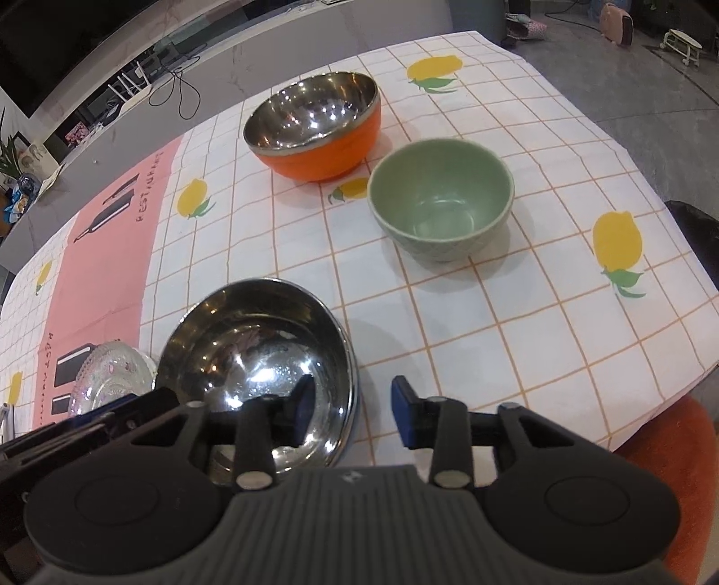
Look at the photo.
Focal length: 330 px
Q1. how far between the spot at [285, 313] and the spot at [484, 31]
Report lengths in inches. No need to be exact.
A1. ~58 inches

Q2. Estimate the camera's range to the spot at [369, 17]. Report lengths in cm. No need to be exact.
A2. ~102 centimeters

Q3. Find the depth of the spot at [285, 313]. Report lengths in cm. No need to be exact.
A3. ~18 centimeters

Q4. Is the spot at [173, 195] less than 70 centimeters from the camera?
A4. yes

